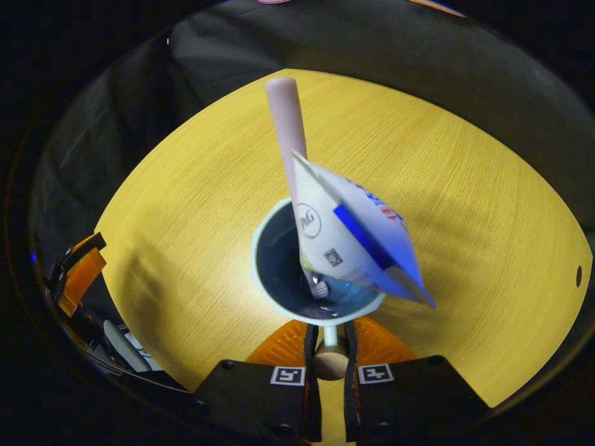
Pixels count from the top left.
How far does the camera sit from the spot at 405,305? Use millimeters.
143 mm
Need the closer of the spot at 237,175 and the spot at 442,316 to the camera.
the spot at 442,316
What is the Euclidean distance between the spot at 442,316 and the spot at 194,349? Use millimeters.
276 mm
